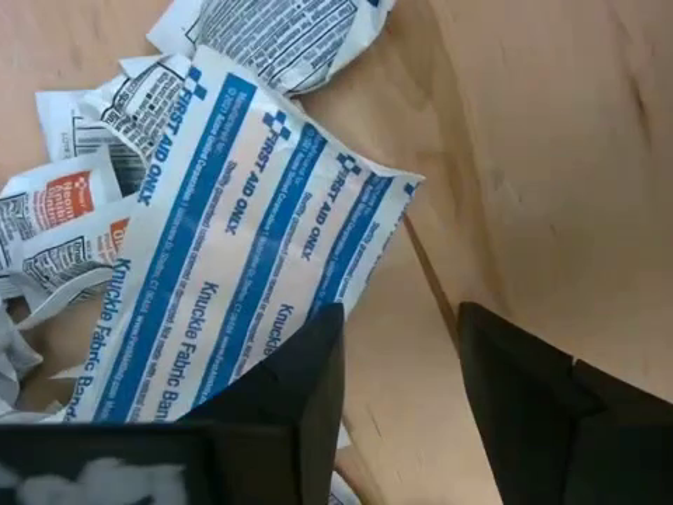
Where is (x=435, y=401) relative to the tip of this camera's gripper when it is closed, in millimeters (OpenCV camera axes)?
(7, 18, 2)

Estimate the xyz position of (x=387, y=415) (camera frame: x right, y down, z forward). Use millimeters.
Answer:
(13, 41, 114)

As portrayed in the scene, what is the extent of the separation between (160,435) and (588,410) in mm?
52

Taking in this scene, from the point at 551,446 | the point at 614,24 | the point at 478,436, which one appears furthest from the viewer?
the point at 478,436

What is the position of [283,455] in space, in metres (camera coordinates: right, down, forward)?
(-0.006, 0.024, 0.055)

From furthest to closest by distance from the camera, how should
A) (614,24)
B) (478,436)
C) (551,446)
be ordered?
1. (478,436)
2. (614,24)
3. (551,446)

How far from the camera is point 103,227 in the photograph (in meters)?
0.109

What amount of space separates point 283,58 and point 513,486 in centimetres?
9.3

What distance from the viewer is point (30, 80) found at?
11.7 centimetres

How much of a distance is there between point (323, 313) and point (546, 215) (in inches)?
2.09

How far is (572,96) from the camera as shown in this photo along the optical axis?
92 mm

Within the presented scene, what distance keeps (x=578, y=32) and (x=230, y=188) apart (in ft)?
0.255

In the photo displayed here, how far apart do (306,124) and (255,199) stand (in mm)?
19

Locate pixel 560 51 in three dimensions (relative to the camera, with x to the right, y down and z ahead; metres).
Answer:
(0.046, -0.042, 0.091)

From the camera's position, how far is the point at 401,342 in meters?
0.109

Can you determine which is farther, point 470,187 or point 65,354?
point 65,354

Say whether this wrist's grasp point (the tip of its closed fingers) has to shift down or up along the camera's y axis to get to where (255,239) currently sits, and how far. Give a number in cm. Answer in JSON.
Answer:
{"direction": "up", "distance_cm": 2.1}

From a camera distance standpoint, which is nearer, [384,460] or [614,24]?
[614,24]

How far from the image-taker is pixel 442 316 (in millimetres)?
106

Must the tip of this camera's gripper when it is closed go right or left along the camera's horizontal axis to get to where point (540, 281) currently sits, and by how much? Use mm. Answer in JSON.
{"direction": "right", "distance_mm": 28}

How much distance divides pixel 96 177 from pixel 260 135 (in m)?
0.044

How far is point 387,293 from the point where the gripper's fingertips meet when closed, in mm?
10

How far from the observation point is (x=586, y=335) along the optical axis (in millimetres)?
100

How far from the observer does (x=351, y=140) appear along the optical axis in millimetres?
103

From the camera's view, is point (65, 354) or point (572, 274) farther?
point (65, 354)

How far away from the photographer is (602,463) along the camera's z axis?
5.2cm

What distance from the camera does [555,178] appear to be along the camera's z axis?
0.313 ft
